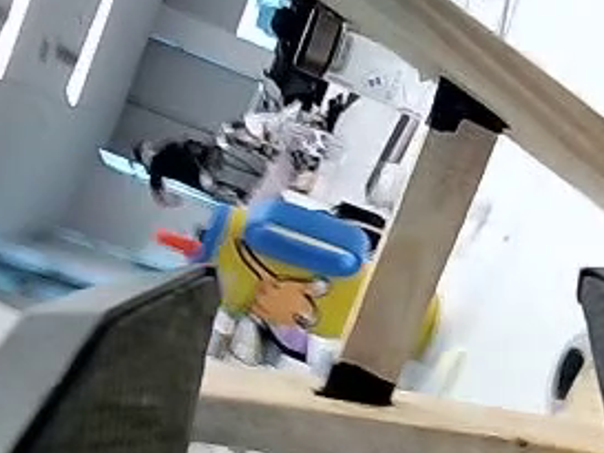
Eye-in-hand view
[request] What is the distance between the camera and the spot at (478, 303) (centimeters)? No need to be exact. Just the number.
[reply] 40
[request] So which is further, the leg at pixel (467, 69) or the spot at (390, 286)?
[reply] spot at (390, 286)
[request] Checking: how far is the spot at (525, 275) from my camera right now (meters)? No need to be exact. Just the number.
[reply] 0.35
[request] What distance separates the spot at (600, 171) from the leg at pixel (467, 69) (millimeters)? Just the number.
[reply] 46
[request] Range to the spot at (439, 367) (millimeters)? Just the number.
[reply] 419
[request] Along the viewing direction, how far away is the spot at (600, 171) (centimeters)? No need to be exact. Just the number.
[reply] 17
